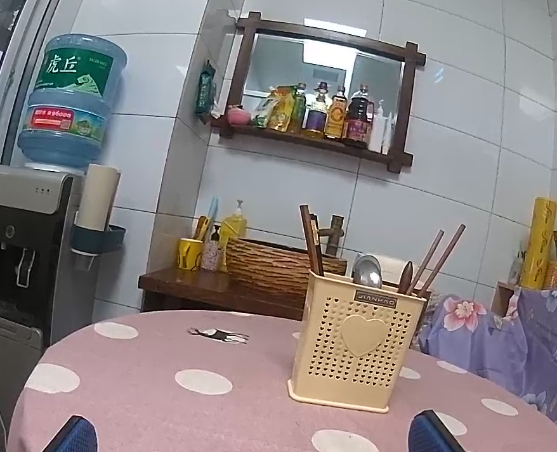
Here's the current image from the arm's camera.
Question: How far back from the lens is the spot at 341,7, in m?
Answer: The spot at 341,7 sits about 1.535 metres away.

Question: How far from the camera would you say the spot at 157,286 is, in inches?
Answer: Around 41.8 inches.

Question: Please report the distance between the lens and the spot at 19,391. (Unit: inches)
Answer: That's 32.9 inches.

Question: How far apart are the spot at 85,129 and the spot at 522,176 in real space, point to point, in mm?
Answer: Around 1675 millimetres.

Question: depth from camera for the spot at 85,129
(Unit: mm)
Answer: Its depth is about 967 millimetres.

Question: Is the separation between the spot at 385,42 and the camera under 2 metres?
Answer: yep

